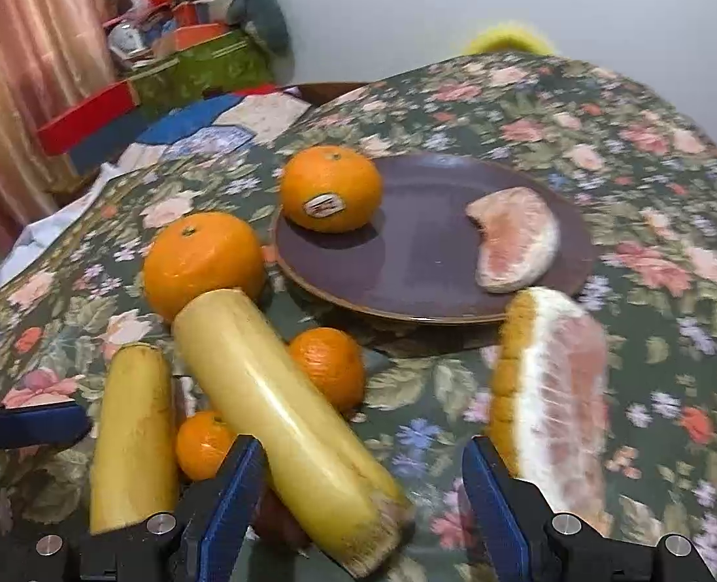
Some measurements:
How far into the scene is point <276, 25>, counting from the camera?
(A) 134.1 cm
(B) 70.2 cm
A
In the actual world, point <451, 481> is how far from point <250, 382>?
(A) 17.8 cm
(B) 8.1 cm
B
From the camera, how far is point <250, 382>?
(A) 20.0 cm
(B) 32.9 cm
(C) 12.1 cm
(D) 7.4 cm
C
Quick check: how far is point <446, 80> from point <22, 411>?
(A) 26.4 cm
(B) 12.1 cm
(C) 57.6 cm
C
